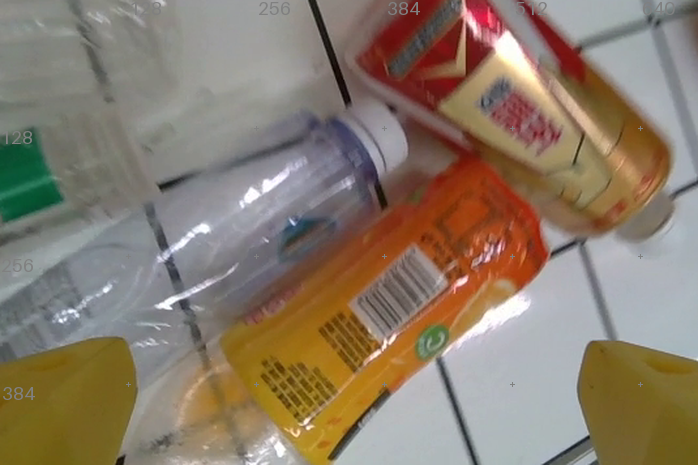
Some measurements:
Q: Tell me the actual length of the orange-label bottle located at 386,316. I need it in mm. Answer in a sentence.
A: I'd say 118 millimetres.
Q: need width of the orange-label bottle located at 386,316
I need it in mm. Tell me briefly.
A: Just about 54 millimetres.
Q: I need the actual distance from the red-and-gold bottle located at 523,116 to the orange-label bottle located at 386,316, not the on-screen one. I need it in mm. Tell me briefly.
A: About 92 millimetres, straight-line.
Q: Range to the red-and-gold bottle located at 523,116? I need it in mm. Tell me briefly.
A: About 199 millimetres.
